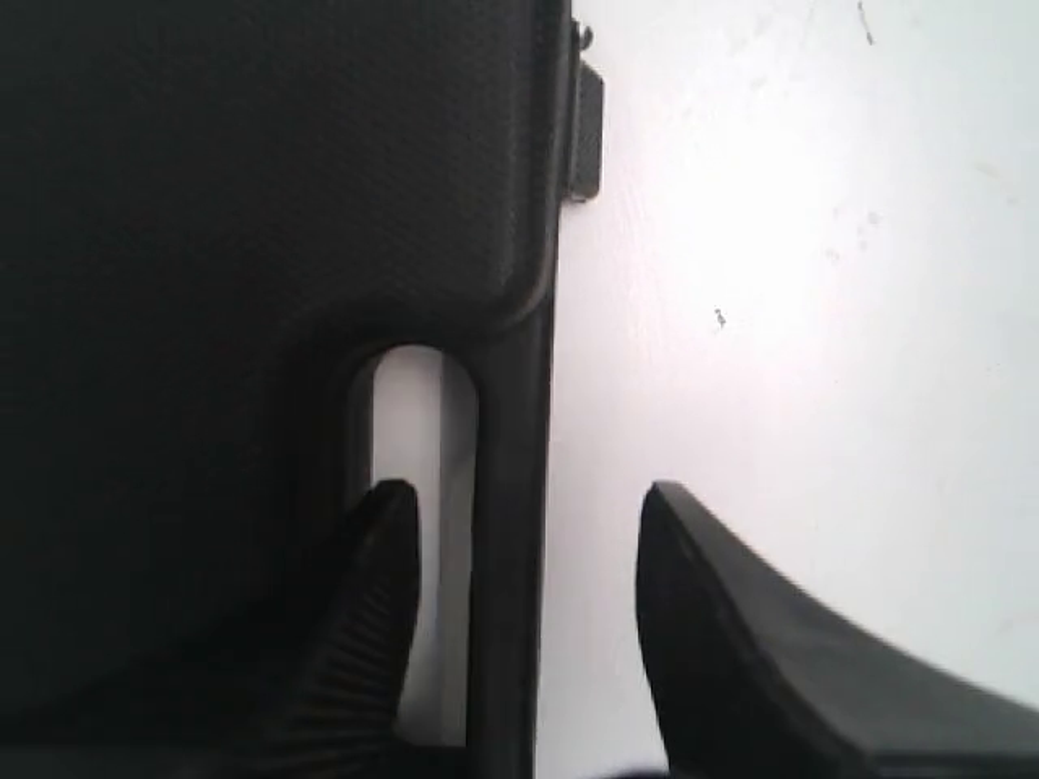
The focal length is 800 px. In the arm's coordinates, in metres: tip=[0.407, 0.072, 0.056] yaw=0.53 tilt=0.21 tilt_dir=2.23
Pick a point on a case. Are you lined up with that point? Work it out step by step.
Case: pixel (244, 195)
Going straight down, the gripper lands at: (528, 507)
Error right in the picture ≈ -0.048 m
Error up in the picture ≈ 0.056 m
Picture right, in the arm's axes = (cos(yaw), sin(yaw)) = (cos(0.53), sin(0.53)) = (0.863, 0.506)
Picture up, in the arm's axes = (-sin(yaw), cos(yaw)) = (-0.506, 0.863)
Move = error right · picture right + error up · picture up = -0.048 · (0.863, 0.506) + 0.056 · (-0.506, 0.863) = (-0.070, 0.024) m
New position = tip + move = (0.407, 0.072) + (-0.070, 0.024) = (0.337, 0.096) m
Distance to move = √((-0.070)² + 0.024²) = 0.074 m
Lined up (within 0.02 m)? 0.074 ≥ 0.02, so no
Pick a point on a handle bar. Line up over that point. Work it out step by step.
Handle bar: pixel (513, 406)
Going straight down, the gripper lands at: (528, 507)
Error right in the picture ≈ -0.004 m
Error up in the picture ≈ 0.020 m
Picture right, in the arm's axes = (cos(yaw), sin(yaw)) = (cos(0.53), sin(0.53)) = (0.863, 0.506)
Picture up, in the arm's axes = (-sin(yaw), cos(yaw)) = (-0.506, 0.863)
Move = error right · picture right + error up · picture up = -0.004 · (0.863, 0.506) + 0.020 · (-0.506, 0.863) = (-0.014, 0.015) m
New position = tip + move = (0.407, 0.072) + (-0.014, 0.015) = (0.393, 0.087) m
Distance to move = √((-0.014)² + 0.015²) = 0.021 m
Lined up before the move (within 0.02 m)? 0.021 ≥ 0.02, so no
